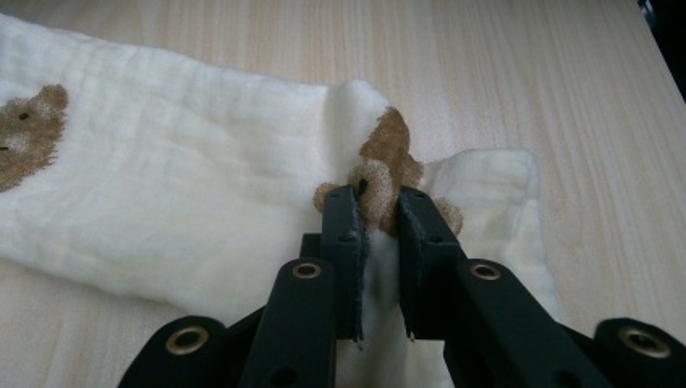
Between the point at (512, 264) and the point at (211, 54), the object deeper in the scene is the point at (211, 54).
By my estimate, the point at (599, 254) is 12.2 cm from the camera.
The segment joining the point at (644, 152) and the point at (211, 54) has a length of 18.0 cm.
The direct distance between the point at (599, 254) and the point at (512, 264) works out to 4.8 cm.
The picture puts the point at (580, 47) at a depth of 16.0 cm.
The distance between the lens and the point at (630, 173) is 13.6 cm.
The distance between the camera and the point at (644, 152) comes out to 14.0 cm.
